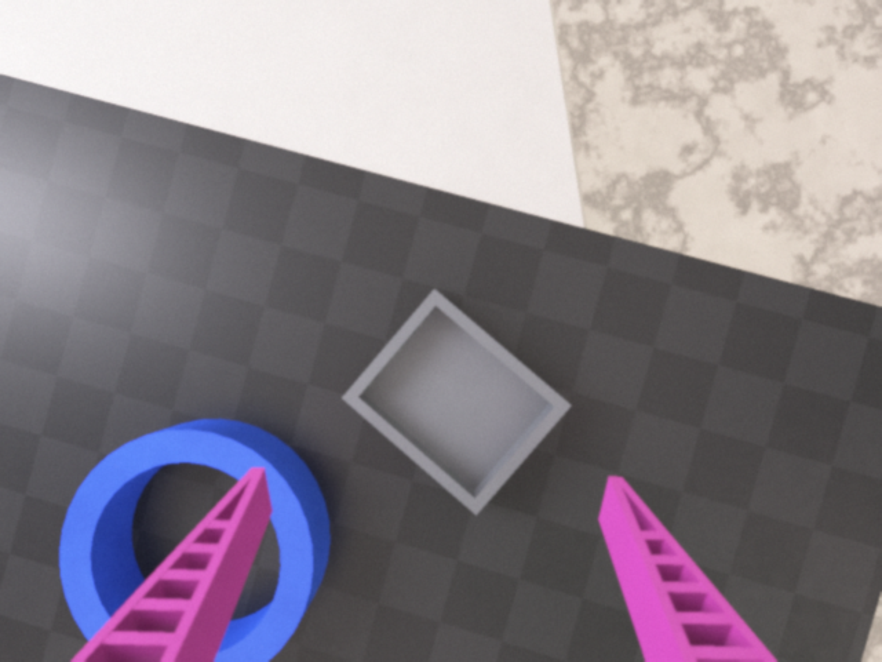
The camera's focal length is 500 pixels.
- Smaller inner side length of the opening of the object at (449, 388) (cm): 4.8 cm
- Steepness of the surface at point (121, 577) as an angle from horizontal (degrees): 90 deg
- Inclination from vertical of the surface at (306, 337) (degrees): 90 deg
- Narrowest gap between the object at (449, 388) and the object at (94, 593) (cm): 3.5 cm
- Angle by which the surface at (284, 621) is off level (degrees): 0 deg
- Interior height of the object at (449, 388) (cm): 1.1 cm
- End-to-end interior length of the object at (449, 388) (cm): 6.1 cm
